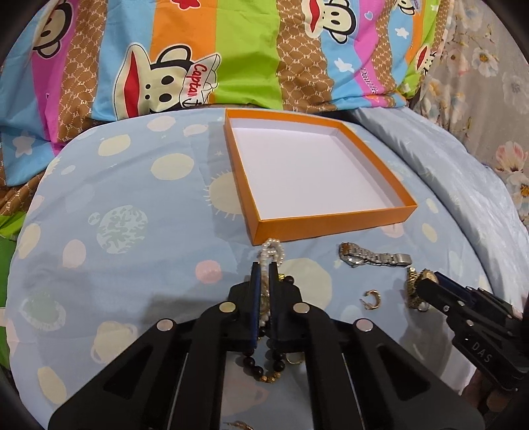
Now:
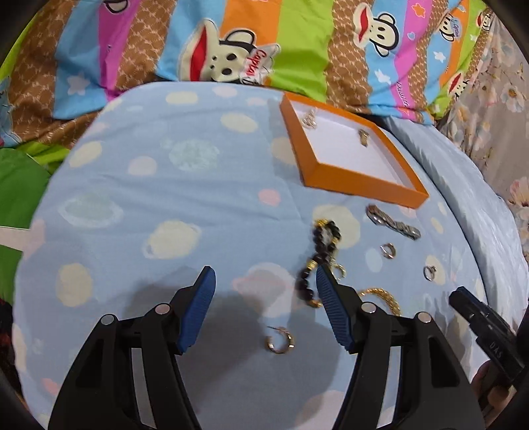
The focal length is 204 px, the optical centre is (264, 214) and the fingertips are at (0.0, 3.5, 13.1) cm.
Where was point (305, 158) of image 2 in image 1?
[248, 206]
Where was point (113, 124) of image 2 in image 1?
[48, 197]
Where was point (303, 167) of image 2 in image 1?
[249, 217]
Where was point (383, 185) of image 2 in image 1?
[359, 216]
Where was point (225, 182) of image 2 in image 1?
[154, 261]
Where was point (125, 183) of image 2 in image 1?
[62, 278]
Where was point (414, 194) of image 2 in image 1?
[400, 210]
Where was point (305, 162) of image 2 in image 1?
[249, 212]
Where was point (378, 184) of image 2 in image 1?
[351, 217]
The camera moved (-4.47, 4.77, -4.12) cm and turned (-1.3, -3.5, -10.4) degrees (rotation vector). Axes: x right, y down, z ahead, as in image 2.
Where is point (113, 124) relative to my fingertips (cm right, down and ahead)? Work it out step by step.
Match in image 1: (48, 197)
Lens distortion: too large to triangulate
Estimated depth ≈ 19.3 cm
Right of the camera ≈ -19.8 cm
Down from the camera ≈ -11.8 cm
From the fingertips = (right, down, depth) - fingertips = (-19.8, -11.8, 19.3) - (0.0, 3.5, 13.1) = (-19.8, -15.3, 6.2) cm
If I closed now, would that point be between the fingertips? no
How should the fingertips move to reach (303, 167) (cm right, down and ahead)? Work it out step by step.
Match in image 1: (249, 217)
Lens distortion: small
With the camera's turn undone = (249, 217) rotated by (1.3, 3.5, 10.4) degrees = (262, 211)
Shift in y = 211 - 167 = 44 px
Pixels from centre = 211 - 214 = -3 px
Depth = (focal length · move down - pixels from centre · move ahead) / shift = (204 · 4.77 - (-3) · (-4.12)) / 44 = (973.08 - 12.36) / 44 = 960.72 / 44 = 21.8 cm
Right of the camera ≈ 4.3 cm
Down from the camera ≈ -5.3 cm
From the fingertips = (right, down, depth) - fingertips = (4.3, -5.3, 21.8) - (0.0, 3.5, 13.1) = (4.3, -8.8, 8.7) cm
If I closed now, would that point be between the fingertips? no
